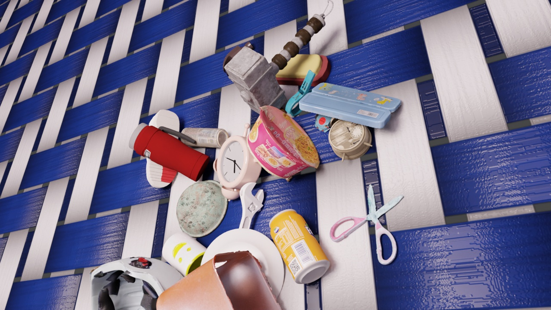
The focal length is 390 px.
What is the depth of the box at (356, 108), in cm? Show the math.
Opposite edges: (305, 94), (391, 114)
Actual span across the view: about 20.1 cm
Span in pixels = sqrt((391 - 305)^2 + (114 - 94)^2) = 88 px
Depth = focal length * actual span / span in pixels = 390 * 20.1 / 88 = 89.1 cm
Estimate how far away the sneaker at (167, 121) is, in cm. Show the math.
Opposite edges: (165, 109), (160, 188)
Actual span across the view: about 23.0 cm
Span in pixels = sqrt((165 - 160)^2 + (188 - 109)^2) = 79 px
Depth = focal length * actual span / span in pixels = 390 * 23.0 / 79 = 113.5 cm
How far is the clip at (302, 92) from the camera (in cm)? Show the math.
Opposite edges: (312, 71), (289, 115)
Actual span across the view: about 12.6 cm
Span in pixels = sqrt((312 - 289)^2 + (115 - 71)^2) = 50 px
Depth = focal length * actual span / span in pixels = 390 * 12.6 / 50 = 98.3 cm
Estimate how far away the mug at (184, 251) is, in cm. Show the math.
Opposite edges: (167, 239), (199, 266)
Actual span across the view: about 9.9 cm
Span in pixels = sqrt((199 - 167)^2 + (266 - 239)^2) = 42 px
Depth = focal length * actual span / span in pixels = 390 * 9.9 / 42 = 91.9 cm
